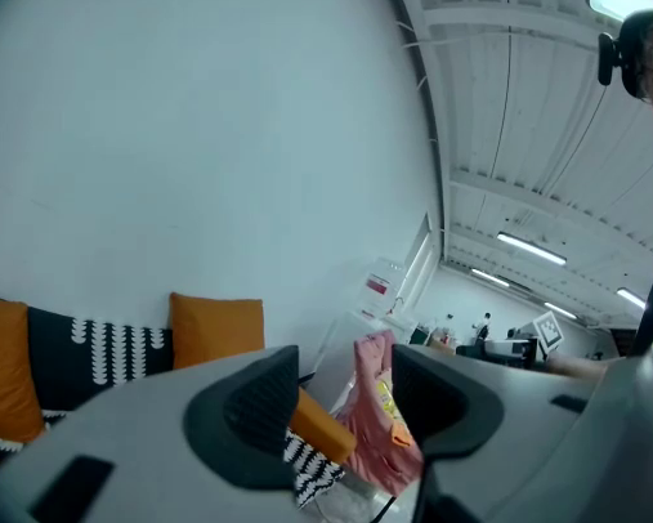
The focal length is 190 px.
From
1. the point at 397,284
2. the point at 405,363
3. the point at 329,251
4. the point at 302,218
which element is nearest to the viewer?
the point at 405,363

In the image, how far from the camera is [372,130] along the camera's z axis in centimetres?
98.9

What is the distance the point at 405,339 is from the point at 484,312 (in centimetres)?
456.9

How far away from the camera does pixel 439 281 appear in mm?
5569

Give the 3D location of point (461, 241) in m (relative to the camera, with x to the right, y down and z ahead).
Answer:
(3.240, -0.464, 4.028)

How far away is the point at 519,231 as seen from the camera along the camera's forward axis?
7.408 feet

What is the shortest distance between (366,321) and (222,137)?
130.4cm

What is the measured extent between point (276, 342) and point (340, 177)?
986 mm

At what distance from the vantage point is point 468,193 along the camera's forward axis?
232.8cm

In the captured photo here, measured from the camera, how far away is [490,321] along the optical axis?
4.462 metres

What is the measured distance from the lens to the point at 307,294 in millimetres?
1135

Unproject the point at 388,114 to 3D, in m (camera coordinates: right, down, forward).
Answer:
(0.383, -0.950, 1.021)

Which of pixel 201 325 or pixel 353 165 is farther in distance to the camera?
pixel 353 165

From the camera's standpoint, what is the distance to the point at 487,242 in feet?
10.095

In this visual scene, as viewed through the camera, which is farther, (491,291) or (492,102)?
(491,291)

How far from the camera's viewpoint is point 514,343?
0.736 feet

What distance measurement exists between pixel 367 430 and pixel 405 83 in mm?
2055

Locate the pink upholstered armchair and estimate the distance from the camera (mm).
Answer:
(379, 421), 650 mm
